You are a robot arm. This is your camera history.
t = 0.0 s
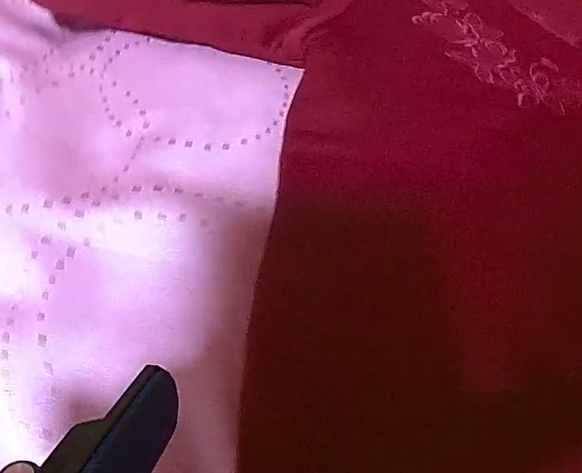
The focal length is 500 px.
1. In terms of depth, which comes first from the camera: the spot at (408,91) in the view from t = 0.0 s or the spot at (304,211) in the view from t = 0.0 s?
spot at (304,211) in the view from t = 0.0 s
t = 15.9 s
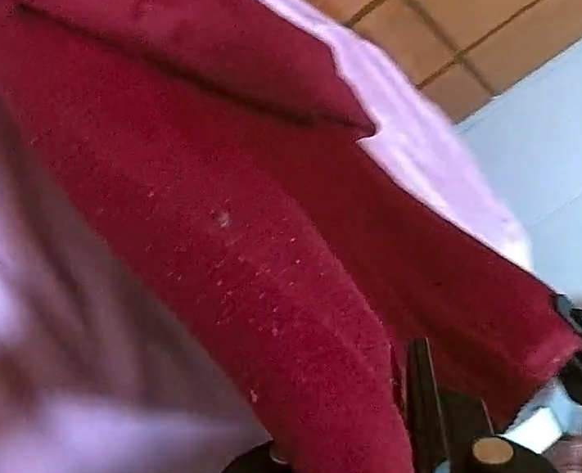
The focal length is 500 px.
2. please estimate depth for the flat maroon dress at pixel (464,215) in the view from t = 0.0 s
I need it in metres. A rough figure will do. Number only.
0.21
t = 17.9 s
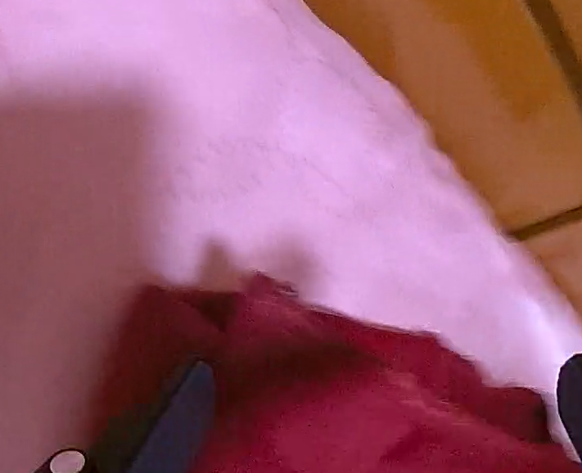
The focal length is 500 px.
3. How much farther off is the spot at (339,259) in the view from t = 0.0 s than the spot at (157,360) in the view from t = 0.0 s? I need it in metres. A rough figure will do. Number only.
0.03
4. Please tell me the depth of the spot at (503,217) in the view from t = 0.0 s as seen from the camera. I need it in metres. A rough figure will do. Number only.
0.22
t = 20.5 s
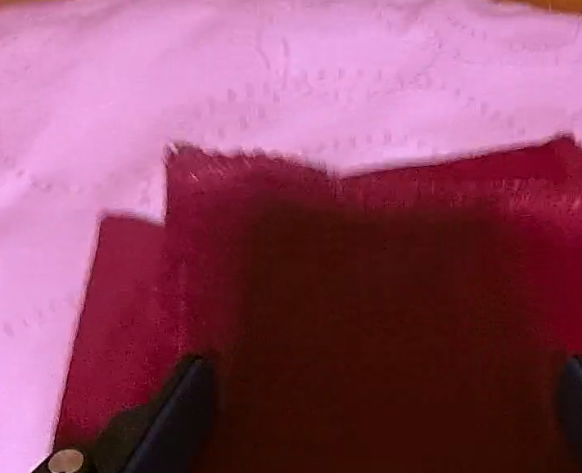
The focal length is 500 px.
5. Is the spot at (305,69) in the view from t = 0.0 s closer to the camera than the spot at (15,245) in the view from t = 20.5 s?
no
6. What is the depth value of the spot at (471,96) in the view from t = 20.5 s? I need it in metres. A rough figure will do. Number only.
0.21
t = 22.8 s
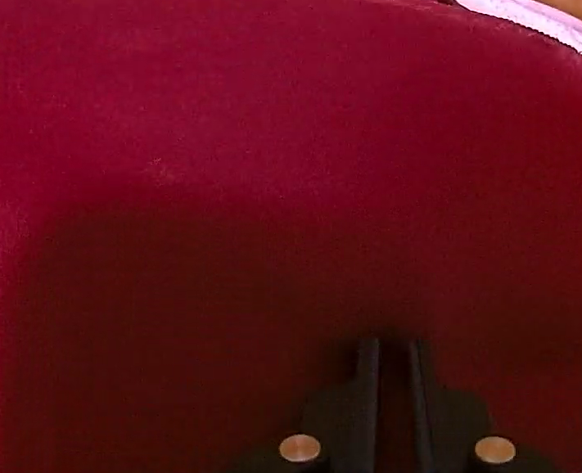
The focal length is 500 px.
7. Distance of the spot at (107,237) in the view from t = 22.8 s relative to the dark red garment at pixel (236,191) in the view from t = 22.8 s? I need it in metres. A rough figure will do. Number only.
0.04
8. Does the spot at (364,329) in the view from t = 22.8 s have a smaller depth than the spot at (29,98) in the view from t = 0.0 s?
yes
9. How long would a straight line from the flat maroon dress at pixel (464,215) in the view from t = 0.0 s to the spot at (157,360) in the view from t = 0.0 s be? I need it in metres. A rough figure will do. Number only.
0.14
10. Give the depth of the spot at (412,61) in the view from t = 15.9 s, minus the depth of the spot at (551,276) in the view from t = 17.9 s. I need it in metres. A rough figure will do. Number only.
0.57
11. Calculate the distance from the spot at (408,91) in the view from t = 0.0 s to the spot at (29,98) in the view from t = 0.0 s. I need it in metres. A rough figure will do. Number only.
0.20
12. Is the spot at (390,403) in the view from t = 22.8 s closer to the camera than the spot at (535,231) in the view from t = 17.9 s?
yes
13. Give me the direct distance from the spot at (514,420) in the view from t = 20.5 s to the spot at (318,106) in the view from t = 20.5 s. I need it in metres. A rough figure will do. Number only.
0.15
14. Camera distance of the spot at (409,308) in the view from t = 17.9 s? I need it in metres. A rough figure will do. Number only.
0.26
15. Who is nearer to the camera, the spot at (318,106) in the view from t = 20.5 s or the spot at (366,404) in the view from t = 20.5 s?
spot at (366,404) in the view from t = 20.5 s
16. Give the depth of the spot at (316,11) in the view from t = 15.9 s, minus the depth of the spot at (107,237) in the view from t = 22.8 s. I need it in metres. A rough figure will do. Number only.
0.69
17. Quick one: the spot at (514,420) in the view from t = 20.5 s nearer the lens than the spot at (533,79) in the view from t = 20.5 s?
yes
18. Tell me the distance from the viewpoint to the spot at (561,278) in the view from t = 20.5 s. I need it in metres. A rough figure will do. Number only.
0.13
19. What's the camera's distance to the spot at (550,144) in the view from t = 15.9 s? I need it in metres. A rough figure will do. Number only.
1.36
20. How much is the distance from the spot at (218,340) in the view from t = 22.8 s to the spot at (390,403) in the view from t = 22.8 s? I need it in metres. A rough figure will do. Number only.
0.04
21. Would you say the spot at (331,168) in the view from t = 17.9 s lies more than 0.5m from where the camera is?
no
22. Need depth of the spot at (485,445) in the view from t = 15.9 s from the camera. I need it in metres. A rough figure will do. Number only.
0.08
